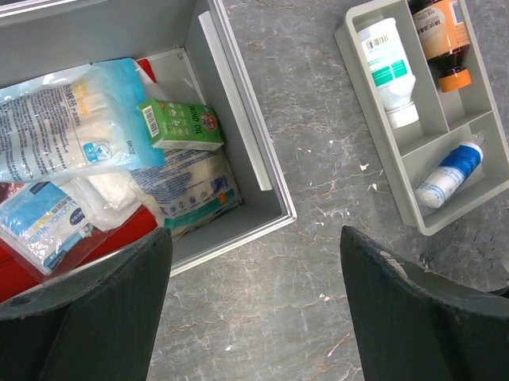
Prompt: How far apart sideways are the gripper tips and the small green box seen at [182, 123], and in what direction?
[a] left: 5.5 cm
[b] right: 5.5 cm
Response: a

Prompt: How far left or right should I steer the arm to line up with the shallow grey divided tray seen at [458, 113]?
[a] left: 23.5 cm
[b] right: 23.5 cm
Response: b

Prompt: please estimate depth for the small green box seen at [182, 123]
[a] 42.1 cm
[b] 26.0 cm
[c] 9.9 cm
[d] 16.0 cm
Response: b

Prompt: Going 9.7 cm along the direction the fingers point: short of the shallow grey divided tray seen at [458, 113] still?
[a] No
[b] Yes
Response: b

